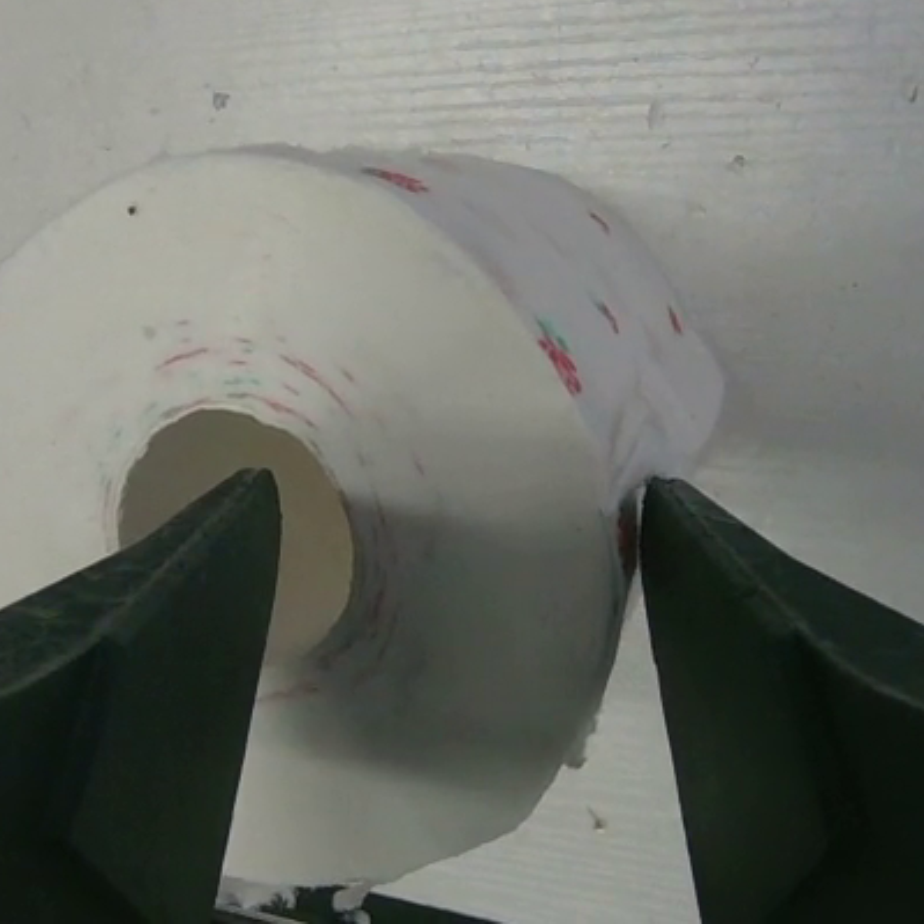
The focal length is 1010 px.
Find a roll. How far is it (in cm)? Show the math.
Pixel: (385, 323)
Edges: (82, 202), (591, 715)
Span in the image = √((591 − 82)² + (715 − 202)²) = 723 px
Real span ≈ 10.0 cm
Distance = focal length × real span ÷ span in the image = 1010 × 10.0 ÷ 723 = 14.0 cm
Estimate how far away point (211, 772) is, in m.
0.109
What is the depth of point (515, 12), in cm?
23.3
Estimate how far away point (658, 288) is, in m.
0.222
